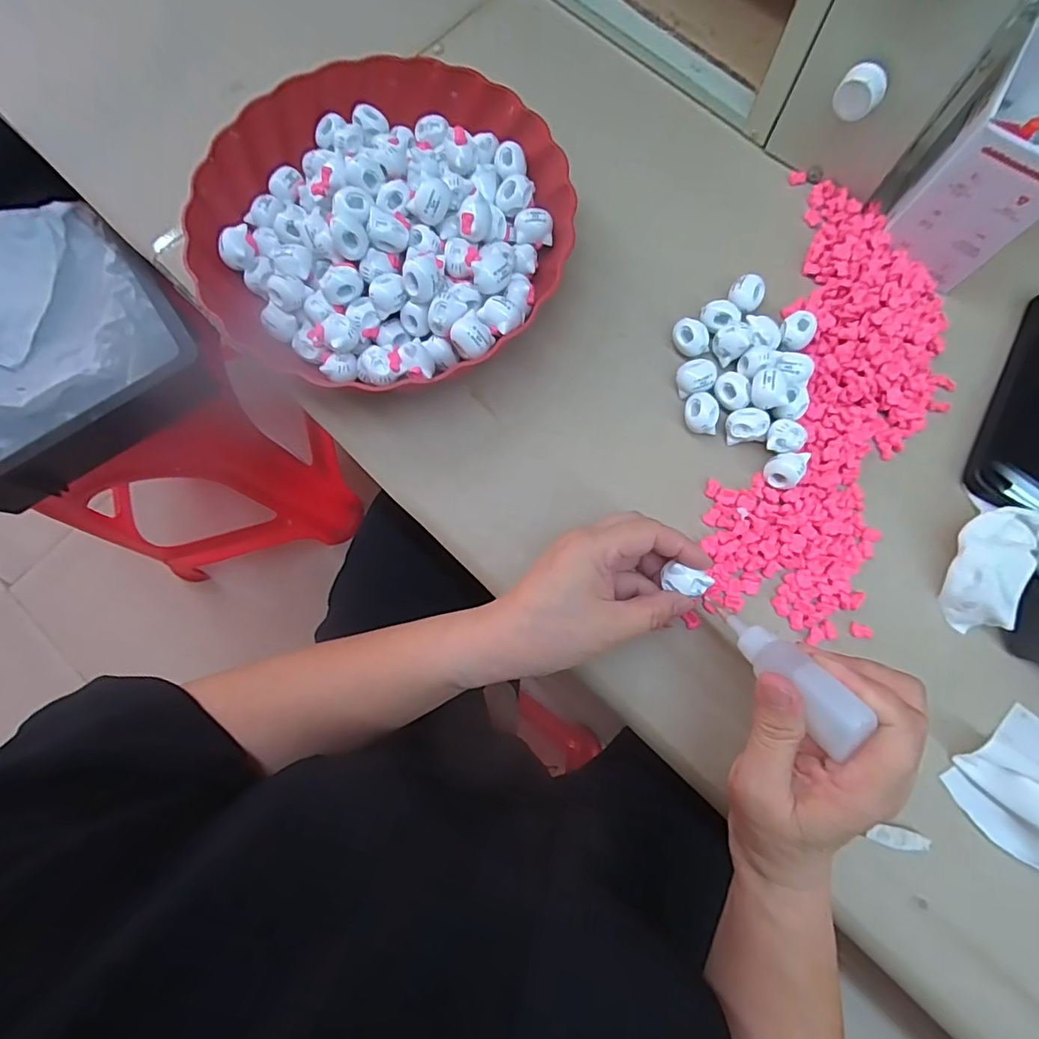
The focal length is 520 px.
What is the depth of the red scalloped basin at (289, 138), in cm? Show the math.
Edge pixels: (183, 223), (574, 223)
True size ≈ 26.3 cm
Apparent size = 574 - 183 = 391 px
Distance from the camera = focal length × true size / apparent size = 520 × 26.3 / 391 = 35.0 cm
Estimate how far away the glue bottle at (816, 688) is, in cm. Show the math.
Edge pixels: (718, 610), (858, 749)
True size ≈ 9.2 cm
Apparent size = √((858 - 718)² + (749 - 610)²) = 197 px
Distance from the camera = focal length × true size / apparent size = 520 × 9.2 / 197 = 24.3 cm
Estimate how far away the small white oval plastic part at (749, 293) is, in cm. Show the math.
Edge pixels: (761, 278), (735, 306)
True size ≈ 2.7 cm
Apparent size = √((761 - 735)² + (306 - 278)²) = 38 px
Distance from the camera = focal length × true size / apparent size = 520 × 2.7 / 38 = 36.9 cm
